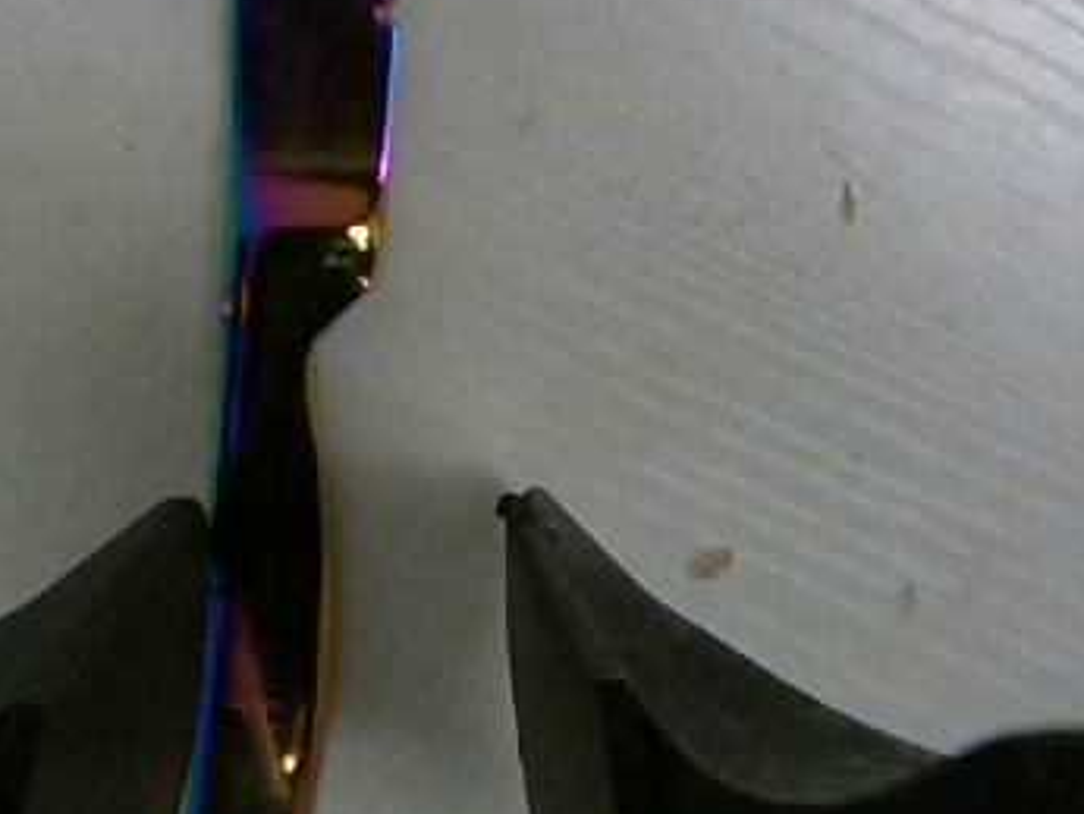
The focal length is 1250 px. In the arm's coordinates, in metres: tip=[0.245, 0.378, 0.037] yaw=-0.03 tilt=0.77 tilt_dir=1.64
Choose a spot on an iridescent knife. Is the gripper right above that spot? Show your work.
Iridescent knife: at (312, 23)
Going straight down, the gripper lands at: (364, 506)
Error right in the picture ≈ -0.005 m
Error up in the picture ≈ 0.059 m
Picture right, in the arm's axes = (cos(yaw), sin(yaw)) = (cos(-0.03), sin(-0.03)) = (1.000, -0.030)
Picture up, in the arm's axes = (-sin(yaw), cos(yaw)) = (0.030, 1.000)
Move = error right × picture right + error up × picture up = -0.005 × (1.000, -0.030) + 0.059 × (0.030, 1.000) = (-0.003, 0.059) m
New position = tip + move = (0.245, 0.378) + (-0.003, 0.059) = (0.242, 0.437) m
Distance to move = √((-0.003)² + 0.059²) = 0.059 m
Lined up (within 0.02 m)? 0.059 ≥ 0.02, so no
